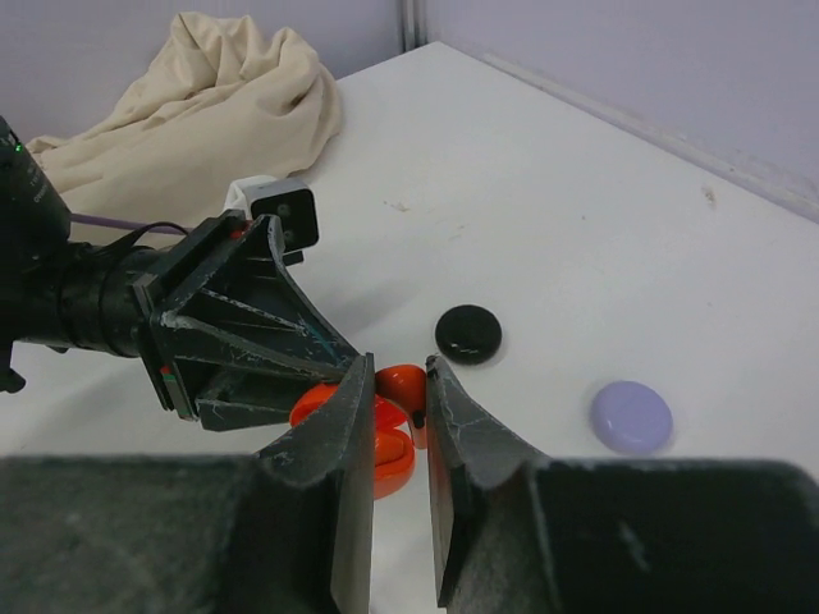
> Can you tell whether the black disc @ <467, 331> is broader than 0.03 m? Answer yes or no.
Yes.
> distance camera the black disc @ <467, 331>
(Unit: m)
0.36 m.
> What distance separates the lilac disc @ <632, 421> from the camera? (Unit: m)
0.31 m.
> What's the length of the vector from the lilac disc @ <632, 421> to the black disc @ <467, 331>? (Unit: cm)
12 cm.
